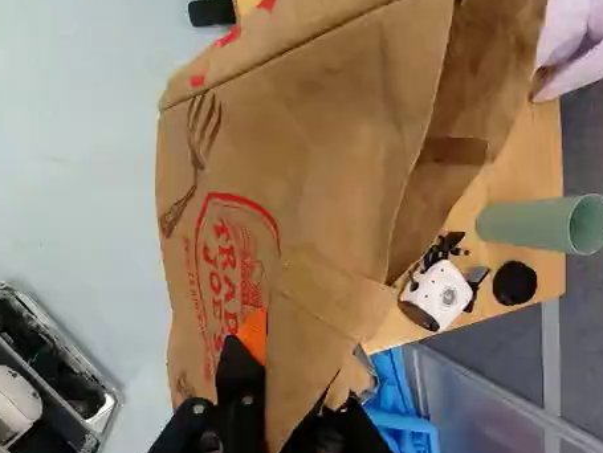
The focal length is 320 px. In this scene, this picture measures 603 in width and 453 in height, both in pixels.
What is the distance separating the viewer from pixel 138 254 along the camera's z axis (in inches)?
42.59

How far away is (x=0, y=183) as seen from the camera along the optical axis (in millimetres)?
950

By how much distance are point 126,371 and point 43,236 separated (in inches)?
21.86

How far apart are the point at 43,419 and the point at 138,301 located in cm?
45.7

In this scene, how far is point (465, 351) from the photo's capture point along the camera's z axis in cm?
109.0

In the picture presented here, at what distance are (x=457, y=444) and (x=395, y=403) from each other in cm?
27.6

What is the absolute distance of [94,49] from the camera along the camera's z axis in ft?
3.42

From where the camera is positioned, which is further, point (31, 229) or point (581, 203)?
point (31, 229)

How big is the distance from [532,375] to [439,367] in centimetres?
40.5

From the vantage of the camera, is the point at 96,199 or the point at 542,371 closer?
the point at 542,371

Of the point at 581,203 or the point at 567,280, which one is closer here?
the point at 581,203

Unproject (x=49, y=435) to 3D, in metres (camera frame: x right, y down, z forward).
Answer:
(-0.639, 0.525, 0.678)

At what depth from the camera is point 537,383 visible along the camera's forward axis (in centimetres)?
86.9

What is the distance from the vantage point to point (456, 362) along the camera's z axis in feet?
3.74

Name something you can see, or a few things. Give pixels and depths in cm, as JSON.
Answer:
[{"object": "black disc", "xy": [514, 282], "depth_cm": 66.1}]

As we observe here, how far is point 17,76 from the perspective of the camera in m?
0.97

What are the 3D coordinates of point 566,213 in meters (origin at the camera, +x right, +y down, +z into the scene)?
(0.377, -0.015, 0.492)

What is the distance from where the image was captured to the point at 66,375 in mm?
917
